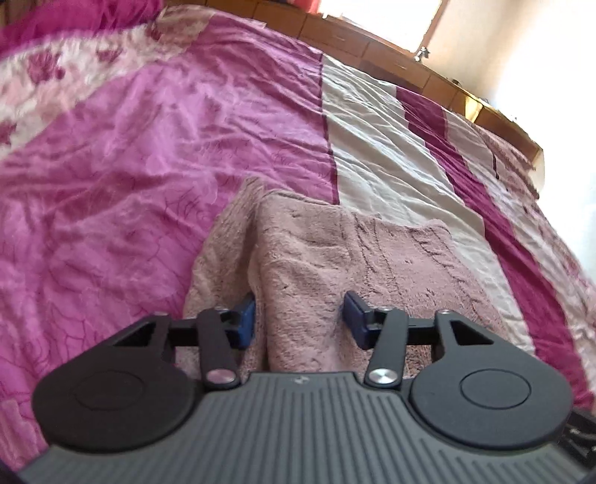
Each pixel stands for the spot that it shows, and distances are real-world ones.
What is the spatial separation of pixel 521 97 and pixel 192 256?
2881 millimetres

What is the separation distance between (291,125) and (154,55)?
1.487ft

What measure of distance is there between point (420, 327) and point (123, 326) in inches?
6.03

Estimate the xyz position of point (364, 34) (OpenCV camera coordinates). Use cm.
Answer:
(48.2, -149.4, 170.8)

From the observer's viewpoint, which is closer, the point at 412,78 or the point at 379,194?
the point at 379,194

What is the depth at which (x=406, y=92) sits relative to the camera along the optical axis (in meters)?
0.832

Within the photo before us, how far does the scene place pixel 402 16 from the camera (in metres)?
1.919

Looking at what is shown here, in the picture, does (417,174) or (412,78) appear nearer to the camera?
(417,174)

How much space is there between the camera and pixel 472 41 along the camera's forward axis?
6.391ft

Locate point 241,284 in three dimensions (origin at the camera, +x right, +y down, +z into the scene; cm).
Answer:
(-3.4, 3.1, 15.1)

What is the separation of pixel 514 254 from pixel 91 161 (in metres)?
0.602

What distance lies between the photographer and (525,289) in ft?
1.072

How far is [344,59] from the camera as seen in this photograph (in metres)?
1.814

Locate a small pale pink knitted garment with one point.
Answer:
[335,267]

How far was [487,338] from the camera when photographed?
0.223ft

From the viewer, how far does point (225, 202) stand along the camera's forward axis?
242 millimetres

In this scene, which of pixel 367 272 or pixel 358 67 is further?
pixel 358 67

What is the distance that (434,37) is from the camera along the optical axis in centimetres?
198.7
